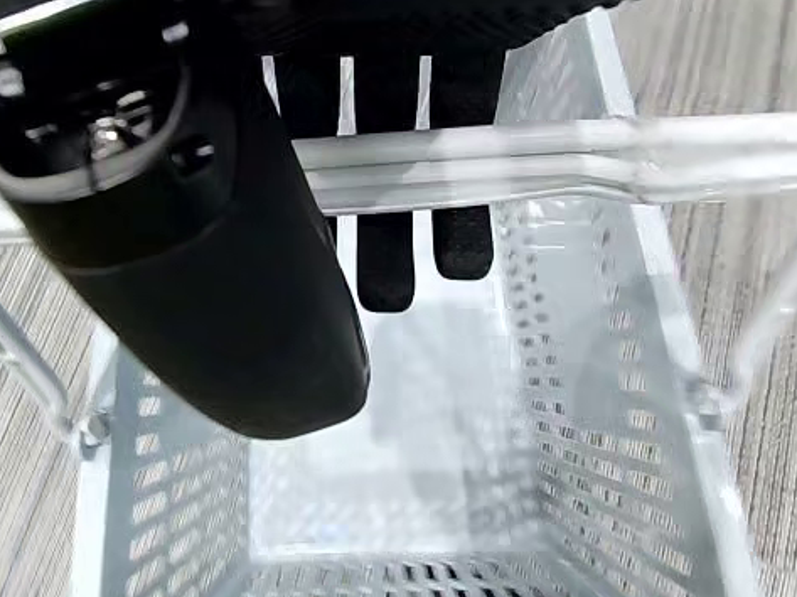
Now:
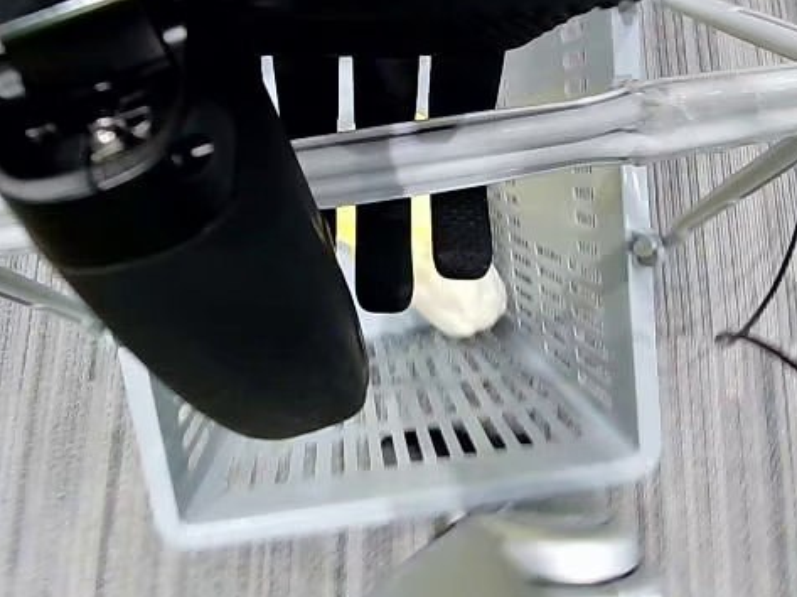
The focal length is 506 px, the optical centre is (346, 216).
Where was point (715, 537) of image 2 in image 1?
out of view
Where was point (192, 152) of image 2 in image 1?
on the gripper
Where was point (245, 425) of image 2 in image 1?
on the gripper
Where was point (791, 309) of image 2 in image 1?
out of view
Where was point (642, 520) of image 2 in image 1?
out of view
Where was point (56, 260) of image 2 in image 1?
on the gripper
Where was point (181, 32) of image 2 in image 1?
on the gripper
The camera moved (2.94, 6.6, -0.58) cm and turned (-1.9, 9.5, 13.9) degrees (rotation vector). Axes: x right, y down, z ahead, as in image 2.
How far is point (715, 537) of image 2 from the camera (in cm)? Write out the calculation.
Same point in image 1: out of view, so can't triangulate
Estimated depth ≈ 54.1 cm
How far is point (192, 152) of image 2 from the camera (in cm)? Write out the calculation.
Same point in image 1: it moves with the camera, so can't triangulate
Estimated depth ≈ 5.6 cm
